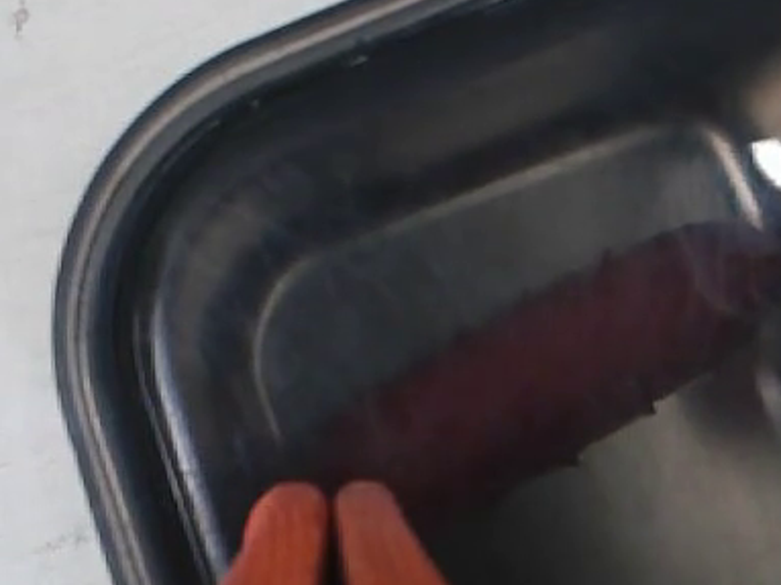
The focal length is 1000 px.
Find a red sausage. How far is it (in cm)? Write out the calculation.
Location: (547, 367)
Edge pixels: (508, 306), (593, 440)
Size in pixels = √((593 - 508)² + (440 - 306)²) = 159 px
Actual size ≈ 2.6 cm
Depth = focal length × actual size / size in pixels = 1000 × 2.6 / 159 = 16.4 cm
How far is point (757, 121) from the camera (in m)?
0.17
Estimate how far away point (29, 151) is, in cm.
18.5
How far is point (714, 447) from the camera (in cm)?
16.2
